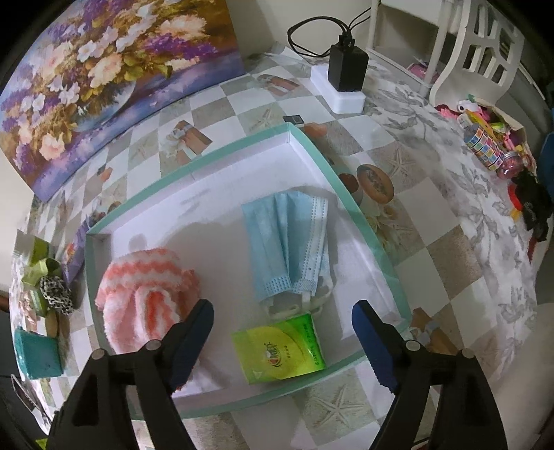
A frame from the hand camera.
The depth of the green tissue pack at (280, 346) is 14.2 centimetres.
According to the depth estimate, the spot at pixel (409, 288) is 17.6 centimetres from the camera.
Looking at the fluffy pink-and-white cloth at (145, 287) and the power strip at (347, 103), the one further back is the power strip.
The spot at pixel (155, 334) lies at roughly 14.4 centimetres from the camera.
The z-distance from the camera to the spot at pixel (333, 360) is 15.9 centimetres.
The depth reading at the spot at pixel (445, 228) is 18.8 centimetres.
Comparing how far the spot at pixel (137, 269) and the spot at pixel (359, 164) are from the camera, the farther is the spot at pixel (359, 164).
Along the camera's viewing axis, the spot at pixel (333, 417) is 14.1 centimetres out.
